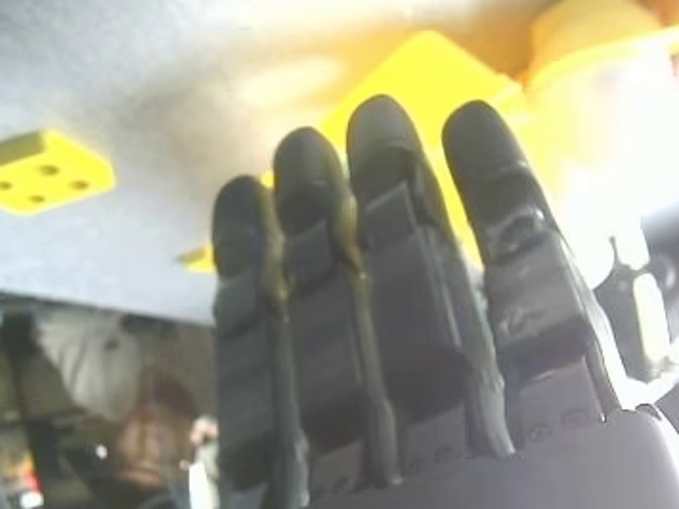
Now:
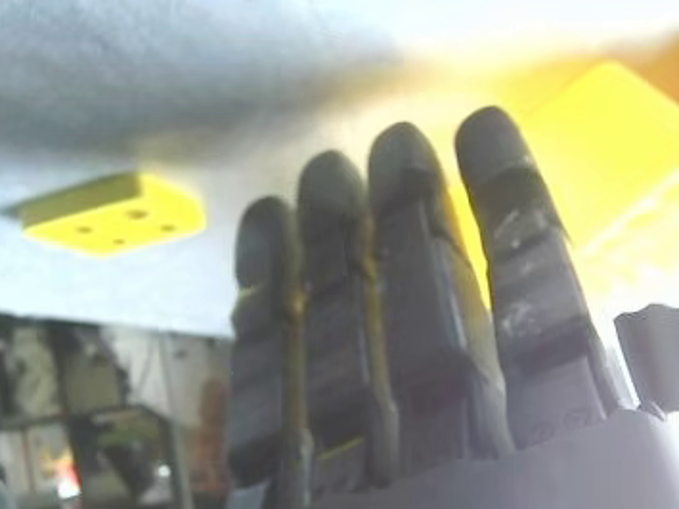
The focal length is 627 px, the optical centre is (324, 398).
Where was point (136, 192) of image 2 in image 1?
[46, 145]
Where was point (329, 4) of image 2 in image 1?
out of view
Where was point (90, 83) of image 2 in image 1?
out of view
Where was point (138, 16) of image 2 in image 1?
out of view
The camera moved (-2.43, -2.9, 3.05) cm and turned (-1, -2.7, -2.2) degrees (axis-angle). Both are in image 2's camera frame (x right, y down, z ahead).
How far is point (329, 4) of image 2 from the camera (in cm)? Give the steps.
Match in image 1: out of view, so can't triangulate
Depth ≈ 11.1 cm
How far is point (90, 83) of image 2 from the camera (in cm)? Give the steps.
Match in image 1: out of view, so can't triangulate
Depth ≈ 12.1 cm
